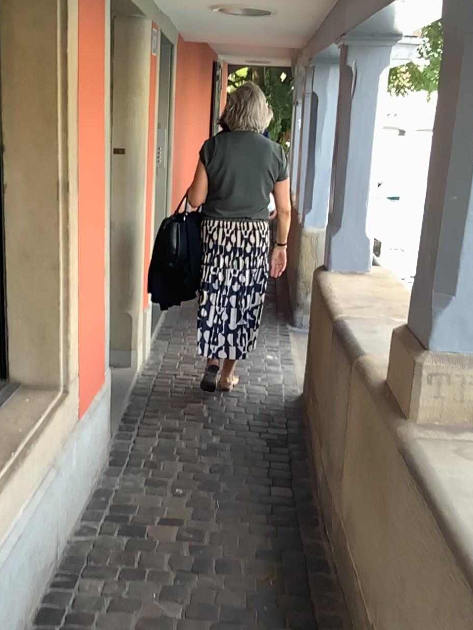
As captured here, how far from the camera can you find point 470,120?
6.53ft

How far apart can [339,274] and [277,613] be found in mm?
1851

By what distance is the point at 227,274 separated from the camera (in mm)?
4319

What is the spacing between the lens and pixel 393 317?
10.4ft

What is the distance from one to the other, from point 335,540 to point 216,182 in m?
2.07

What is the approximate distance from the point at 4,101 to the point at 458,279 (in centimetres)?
148

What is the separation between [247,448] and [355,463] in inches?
48.5

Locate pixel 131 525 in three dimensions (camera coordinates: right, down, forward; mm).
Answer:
(-385, 772, 2968)

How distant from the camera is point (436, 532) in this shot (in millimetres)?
1624

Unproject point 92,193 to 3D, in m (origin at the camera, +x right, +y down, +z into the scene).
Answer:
(-0.53, -0.45, 3.05)

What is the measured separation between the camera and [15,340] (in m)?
2.72

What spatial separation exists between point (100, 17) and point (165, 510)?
183 centimetres

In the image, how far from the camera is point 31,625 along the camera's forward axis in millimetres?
2320

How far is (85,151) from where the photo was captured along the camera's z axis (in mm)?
2959

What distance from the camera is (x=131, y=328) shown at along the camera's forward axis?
4084 millimetres

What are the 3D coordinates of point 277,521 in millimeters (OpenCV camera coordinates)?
(157, 782, 3088)

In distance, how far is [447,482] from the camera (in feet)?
5.79

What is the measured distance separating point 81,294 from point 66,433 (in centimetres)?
54
